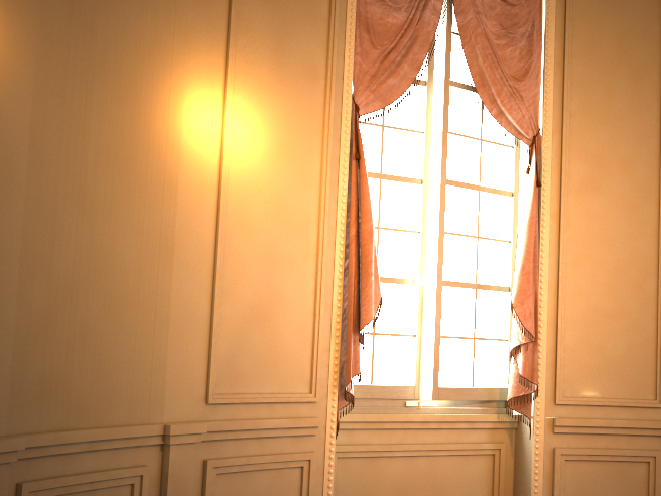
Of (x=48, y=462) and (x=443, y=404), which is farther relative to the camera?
(x=443, y=404)

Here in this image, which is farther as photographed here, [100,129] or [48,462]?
[100,129]

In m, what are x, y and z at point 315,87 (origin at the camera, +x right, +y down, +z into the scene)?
(-0.08, -0.87, 4.93)

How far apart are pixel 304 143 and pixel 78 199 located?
1433mm

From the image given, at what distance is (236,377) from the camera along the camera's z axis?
4497mm

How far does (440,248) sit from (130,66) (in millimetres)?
2153

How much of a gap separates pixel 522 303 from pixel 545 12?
1.88 meters

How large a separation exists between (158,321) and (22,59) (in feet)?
4.16

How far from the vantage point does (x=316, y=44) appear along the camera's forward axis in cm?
495

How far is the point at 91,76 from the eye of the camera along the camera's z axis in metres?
3.88

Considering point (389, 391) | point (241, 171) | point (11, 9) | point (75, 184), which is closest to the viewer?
point (11, 9)

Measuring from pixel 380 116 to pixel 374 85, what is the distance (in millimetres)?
317

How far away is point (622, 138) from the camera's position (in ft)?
18.3

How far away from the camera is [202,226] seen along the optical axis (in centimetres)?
439

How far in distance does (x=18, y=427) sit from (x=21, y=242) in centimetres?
70

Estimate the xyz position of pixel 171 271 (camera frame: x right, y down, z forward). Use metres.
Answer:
(-0.73, 0.11, 4.23)

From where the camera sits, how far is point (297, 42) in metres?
4.87

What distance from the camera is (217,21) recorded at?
4.51 metres

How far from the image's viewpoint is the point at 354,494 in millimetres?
5152

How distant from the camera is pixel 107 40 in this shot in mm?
3967

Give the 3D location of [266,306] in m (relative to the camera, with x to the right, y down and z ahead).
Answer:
(-0.32, 0.30, 4.65)

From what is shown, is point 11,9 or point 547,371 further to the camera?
point 547,371

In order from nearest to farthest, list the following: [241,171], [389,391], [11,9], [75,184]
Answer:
[11,9] → [75,184] → [241,171] → [389,391]
